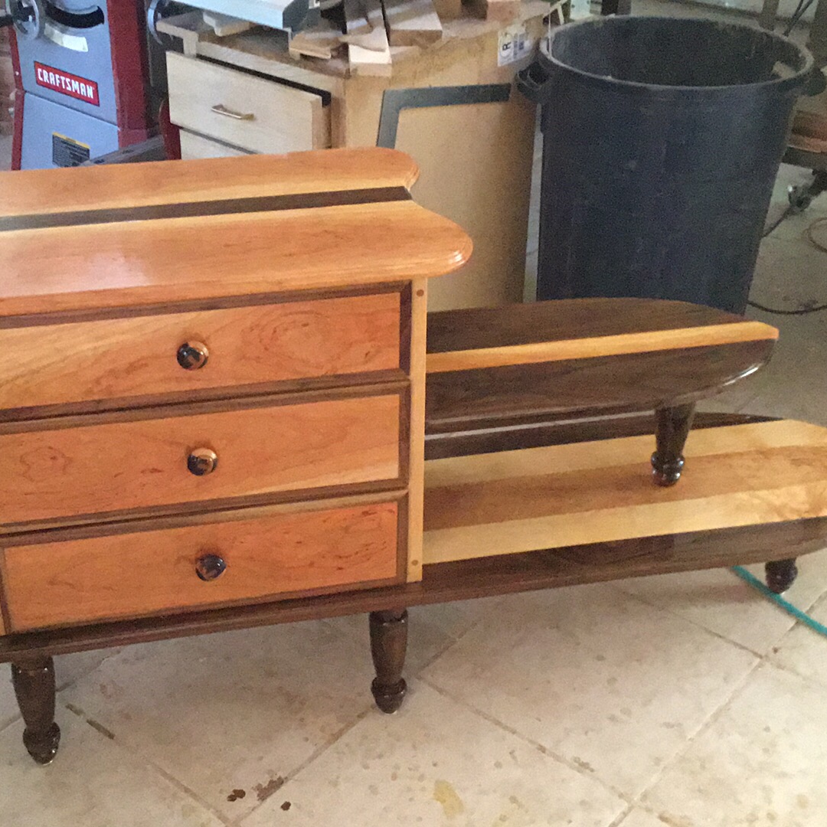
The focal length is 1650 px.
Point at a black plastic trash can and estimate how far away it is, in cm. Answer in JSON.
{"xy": [659, 155], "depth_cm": 286.0}
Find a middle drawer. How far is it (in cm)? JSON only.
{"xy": [188, 456], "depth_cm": 215.7}
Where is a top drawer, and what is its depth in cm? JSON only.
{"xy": [167, 355], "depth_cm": 208.9}
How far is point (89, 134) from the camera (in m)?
3.734
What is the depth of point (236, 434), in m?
2.159
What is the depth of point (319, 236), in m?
2.133
